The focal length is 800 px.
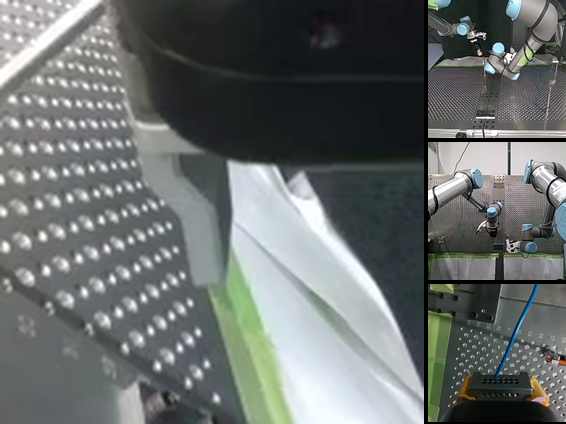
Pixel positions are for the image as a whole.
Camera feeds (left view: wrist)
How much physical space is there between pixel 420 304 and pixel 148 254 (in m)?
0.51

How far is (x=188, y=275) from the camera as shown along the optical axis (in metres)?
0.43

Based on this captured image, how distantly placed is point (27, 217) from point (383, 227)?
0.63 meters

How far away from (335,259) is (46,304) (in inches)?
22.03

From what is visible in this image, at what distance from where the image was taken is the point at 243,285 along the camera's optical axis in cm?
49.4

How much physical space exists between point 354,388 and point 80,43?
11.76 inches

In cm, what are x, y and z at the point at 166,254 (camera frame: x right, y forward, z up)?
(-2.3, 43.0, -2.2)

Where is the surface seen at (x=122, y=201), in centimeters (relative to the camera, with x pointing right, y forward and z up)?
(-4.6, 42.5, 0.5)

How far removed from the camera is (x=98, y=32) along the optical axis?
1.913 ft

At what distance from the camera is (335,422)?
479mm

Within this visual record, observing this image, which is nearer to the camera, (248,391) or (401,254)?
(248,391)

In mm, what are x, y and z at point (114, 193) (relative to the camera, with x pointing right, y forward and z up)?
(-50, 423, 9)

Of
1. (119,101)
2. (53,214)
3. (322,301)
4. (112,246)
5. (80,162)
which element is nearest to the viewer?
(53,214)

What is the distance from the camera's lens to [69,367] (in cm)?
29.1

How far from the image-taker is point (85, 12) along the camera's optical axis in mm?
242

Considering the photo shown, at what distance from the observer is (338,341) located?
0.60 meters

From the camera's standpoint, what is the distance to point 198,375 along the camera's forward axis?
1.212ft

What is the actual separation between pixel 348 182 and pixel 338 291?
0.24 metres

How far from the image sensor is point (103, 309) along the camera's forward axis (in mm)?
338

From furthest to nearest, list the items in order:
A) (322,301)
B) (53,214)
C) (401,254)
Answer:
1. (401,254)
2. (322,301)
3. (53,214)

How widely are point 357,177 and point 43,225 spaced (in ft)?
2.08

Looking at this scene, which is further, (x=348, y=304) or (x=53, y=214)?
(x=348, y=304)

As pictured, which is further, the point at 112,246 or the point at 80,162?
the point at 80,162
